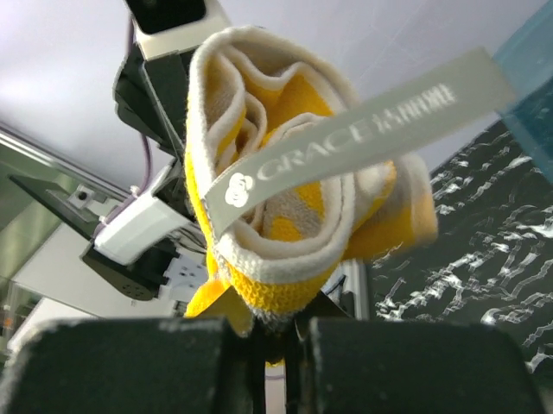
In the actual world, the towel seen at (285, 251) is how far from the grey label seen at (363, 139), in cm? 2.8 cm
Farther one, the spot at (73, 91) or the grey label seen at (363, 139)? the spot at (73, 91)
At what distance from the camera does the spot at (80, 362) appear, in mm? 31 mm
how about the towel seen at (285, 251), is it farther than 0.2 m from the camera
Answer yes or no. no
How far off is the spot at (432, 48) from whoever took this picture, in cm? 53.4 cm
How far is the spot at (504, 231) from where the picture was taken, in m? 0.447 m
